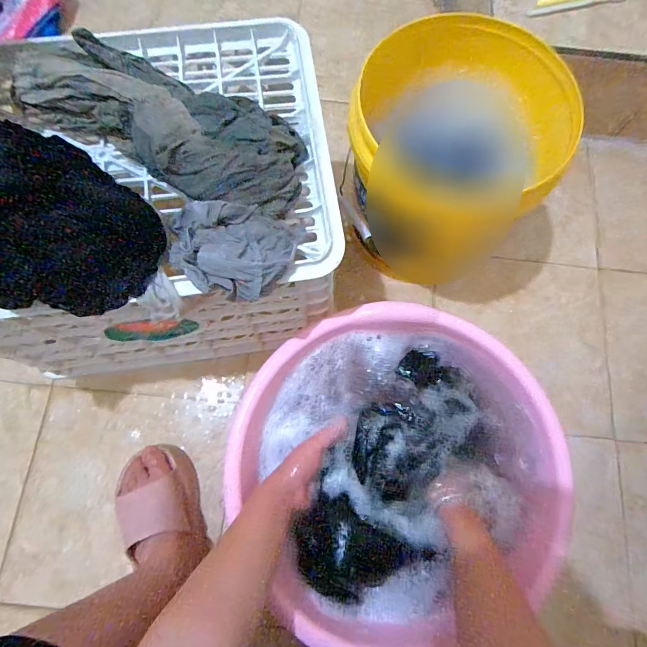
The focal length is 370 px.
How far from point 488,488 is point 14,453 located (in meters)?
0.676

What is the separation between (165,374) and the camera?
60.3 cm

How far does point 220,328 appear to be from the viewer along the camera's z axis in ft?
1.759

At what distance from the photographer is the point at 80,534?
53.2 cm

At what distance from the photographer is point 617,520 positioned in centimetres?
54.4

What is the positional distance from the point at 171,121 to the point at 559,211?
68.0 centimetres

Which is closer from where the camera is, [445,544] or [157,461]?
[445,544]

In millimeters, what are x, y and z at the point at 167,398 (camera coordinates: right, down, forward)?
(-245, 120, 587)

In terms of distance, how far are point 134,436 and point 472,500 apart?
492 millimetres

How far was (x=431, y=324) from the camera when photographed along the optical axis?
485 millimetres

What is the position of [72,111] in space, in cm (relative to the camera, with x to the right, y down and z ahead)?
(-25.1, -21.2, 38.9)

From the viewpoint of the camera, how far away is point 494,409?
46.1cm

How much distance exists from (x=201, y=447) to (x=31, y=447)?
255 millimetres

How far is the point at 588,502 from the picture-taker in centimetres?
55.0

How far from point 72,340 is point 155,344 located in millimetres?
100

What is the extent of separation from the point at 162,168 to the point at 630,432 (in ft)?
2.479

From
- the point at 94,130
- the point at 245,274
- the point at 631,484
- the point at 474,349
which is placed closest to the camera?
the point at 245,274

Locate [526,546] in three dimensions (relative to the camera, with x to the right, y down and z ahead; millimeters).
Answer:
(231, 253, 408)

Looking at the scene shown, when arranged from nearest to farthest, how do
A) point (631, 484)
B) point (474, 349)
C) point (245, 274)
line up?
point (245, 274) → point (474, 349) → point (631, 484)

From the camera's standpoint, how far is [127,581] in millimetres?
405

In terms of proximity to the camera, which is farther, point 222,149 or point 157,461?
point 157,461

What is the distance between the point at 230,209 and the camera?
361 millimetres

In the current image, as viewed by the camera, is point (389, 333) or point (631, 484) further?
point (631, 484)
